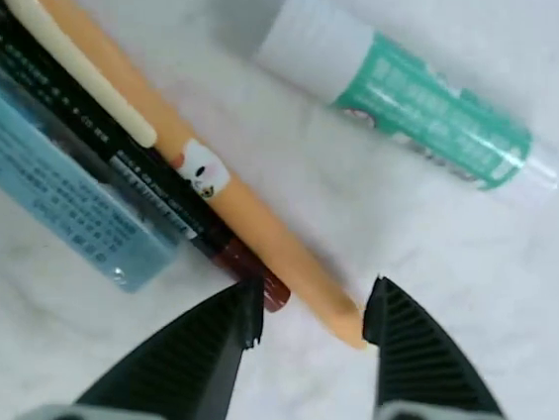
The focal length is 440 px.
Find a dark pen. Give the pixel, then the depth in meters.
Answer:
[64,96], 0.105 meters

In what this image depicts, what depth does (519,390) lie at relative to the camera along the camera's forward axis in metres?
0.154

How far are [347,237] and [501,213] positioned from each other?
1.89 inches

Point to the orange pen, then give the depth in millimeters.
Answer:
[173,146], 110 millimeters

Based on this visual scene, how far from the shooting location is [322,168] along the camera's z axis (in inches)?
4.95

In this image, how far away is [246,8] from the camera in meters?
0.113

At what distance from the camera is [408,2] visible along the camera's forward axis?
117 mm

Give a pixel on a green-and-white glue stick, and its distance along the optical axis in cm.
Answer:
(411,106), 10.8 cm

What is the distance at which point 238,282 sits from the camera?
0.127 metres

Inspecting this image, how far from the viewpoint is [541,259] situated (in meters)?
0.142

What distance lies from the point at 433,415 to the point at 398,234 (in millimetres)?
64

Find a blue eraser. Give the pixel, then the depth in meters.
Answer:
(54, 190), 0.103 meters

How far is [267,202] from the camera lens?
12.6 cm

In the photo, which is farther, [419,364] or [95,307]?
[95,307]

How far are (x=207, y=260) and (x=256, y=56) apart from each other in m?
0.057

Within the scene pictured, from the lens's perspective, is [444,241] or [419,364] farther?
[444,241]

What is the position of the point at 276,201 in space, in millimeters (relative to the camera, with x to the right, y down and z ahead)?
(-1, -2, 126)

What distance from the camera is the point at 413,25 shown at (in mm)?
119

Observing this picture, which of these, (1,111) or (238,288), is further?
(238,288)

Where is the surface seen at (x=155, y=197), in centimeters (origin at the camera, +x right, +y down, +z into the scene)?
(-3.2, -0.3, 11.4)
